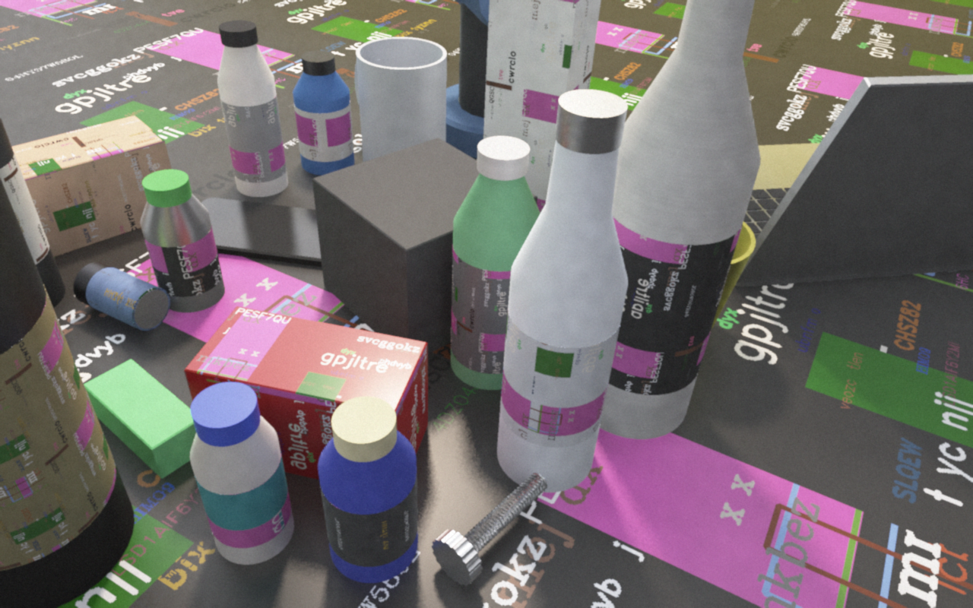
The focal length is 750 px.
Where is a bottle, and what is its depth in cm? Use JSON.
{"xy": [565, 303], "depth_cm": 36.0}
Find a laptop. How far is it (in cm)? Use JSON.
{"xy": [870, 189], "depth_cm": 52.6}
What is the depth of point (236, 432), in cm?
34.9
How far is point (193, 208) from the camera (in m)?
0.528
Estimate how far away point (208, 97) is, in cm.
86.8
